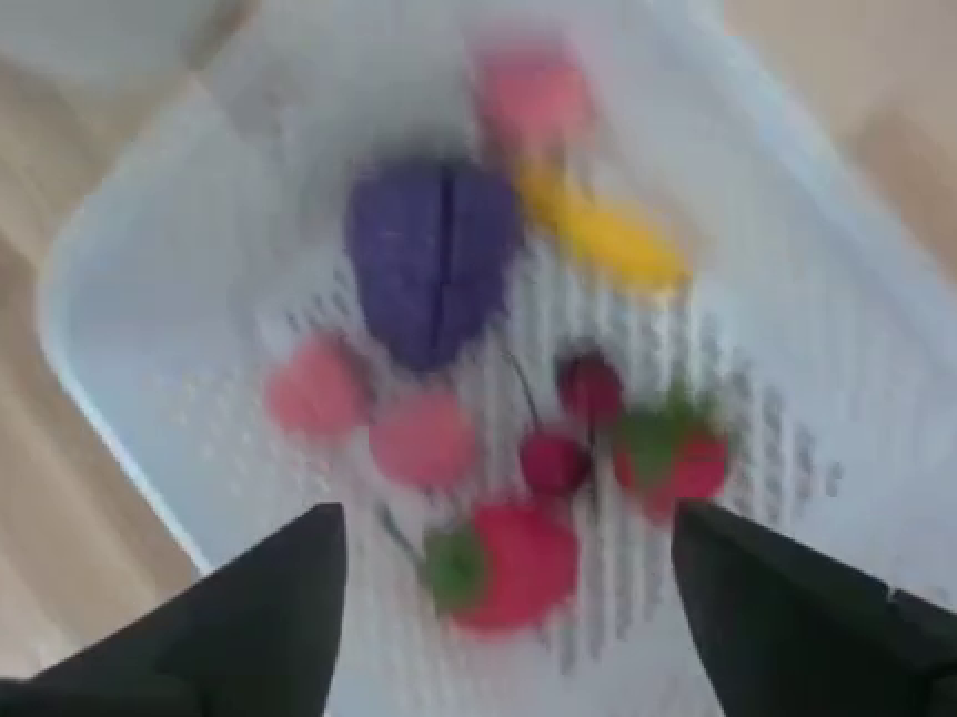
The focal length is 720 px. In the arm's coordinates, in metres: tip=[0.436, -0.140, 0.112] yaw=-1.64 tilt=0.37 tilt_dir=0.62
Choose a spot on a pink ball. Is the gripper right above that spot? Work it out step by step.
Pink ball: pixel (422, 431)
Going straight down, the gripper lands at: (563, 439)
Error right in the picture ≈ -0.042 m
Error up in the picture ≈ 0.001 m
Picture right, in the arm's axes = (cos(yaw), sin(yaw)) = (cos(-1.64), sin(-1.64)) = (-0.069, -0.998)
Picture up, in the arm's axes = (-sin(yaw), cos(yaw)) = (0.998, -0.069)
Move = error right * picture right + error up * picture up = -0.042 * (-0.069, -0.998) + 0.001 * (0.998, -0.069) = (0.004, 0.042) m
Goal = tip + move = (0.436, -0.140) + (0.004, 0.042) = (0.440, -0.098) m
Distance to move = sqrt(0.004^2 + 0.042^2) = 0.042 m
Lined up (within 0.02 m)? 0.042 >= 0.02, so no
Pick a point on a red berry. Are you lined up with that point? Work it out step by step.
Red berry: pixel (556, 462)
Going straight down, the gripper lands at: (563, 439)
Error right in the picture ≈ -0.003 m
Error up in the picture ≈ -0.007 m
Picture right, in the arm's axes = (cos(yaw), sin(yaw)) = (cos(-1.64), sin(-1.64)) = (-0.069, -0.998)
Picture up, in the arm's axes = (-sin(yaw), cos(yaw)) = (0.998, -0.069)
Move = error right * picture right + error up * picture up = -0.003 * (-0.069, -0.998) + (-0.007) * (0.998, -0.069) = (-0.007, 0.003) m
Goal = tip + move = (0.436, -0.140) + (-0.007, 0.003) = (0.429, -0.137) m
Distance to move = sqrt((-0.007)^2 + 0.003^2) = 0.008 m
Lined up (within 0.02 m)? 0.008 < 0.02, so yes
